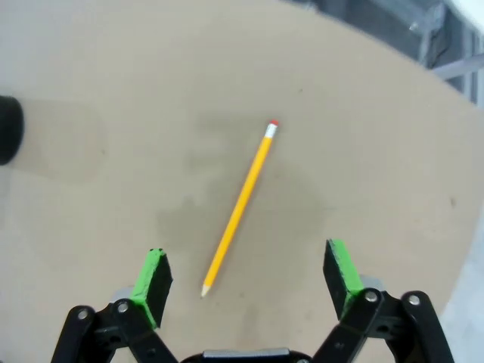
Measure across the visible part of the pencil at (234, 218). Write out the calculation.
True size ~ 18.7 cm
Edge pixels: (203, 296), (275, 120)
Size in the image = sqrt((275 - 203)**2 + (296 - 120)**2) = 190 px
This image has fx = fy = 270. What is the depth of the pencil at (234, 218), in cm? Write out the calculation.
Distance from the camera = focal length * true size / size in the image = 270 * 18.7 / 190 = 26.6 cm
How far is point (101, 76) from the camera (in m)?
0.23
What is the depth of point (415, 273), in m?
0.29
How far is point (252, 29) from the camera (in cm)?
24.0
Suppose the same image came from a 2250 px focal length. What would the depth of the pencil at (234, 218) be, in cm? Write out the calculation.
Distance from the camera = focal length * true size / size in the image = 2250 * 18.7 / 190 = 221.4 cm
